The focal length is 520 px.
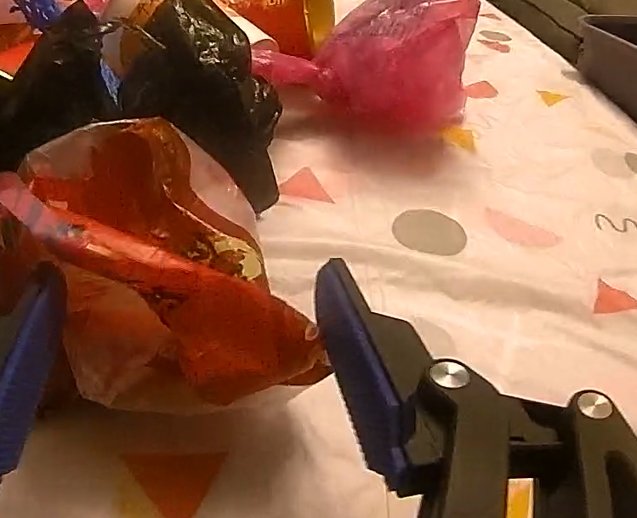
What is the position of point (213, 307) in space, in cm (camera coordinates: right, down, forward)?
(-2.1, 1.0, 10.6)

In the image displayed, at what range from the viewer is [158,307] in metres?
0.102

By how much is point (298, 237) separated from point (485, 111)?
0.173 metres

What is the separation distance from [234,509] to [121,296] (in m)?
0.066

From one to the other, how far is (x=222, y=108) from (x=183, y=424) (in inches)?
4.12

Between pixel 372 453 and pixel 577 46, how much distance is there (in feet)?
5.701

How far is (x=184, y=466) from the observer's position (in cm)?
13.2

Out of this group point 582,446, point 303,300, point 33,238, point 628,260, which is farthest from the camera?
point 628,260

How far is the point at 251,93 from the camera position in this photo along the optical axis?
0.599 feet

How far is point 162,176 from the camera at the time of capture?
0.111 metres

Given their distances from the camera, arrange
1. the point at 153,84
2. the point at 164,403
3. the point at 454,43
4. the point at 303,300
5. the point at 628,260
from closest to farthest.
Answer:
1. the point at 164,403
2. the point at 153,84
3. the point at 303,300
4. the point at 628,260
5. the point at 454,43

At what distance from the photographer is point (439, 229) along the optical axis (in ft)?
0.707

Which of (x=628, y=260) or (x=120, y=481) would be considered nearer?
(x=120, y=481)

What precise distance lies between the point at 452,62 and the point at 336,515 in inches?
8.49

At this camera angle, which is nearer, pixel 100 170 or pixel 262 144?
pixel 100 170

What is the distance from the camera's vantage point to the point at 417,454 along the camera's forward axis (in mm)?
74

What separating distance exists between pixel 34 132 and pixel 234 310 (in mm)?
79

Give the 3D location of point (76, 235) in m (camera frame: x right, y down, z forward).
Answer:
(-0.047, -0.004, 0.095)

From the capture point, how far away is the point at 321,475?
0.437 feet

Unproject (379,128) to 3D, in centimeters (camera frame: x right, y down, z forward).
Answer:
(3.4, -6.8, 27.7)

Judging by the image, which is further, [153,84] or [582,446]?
[153,84]

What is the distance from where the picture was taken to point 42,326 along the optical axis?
0.297 ft

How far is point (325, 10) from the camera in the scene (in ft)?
0.989
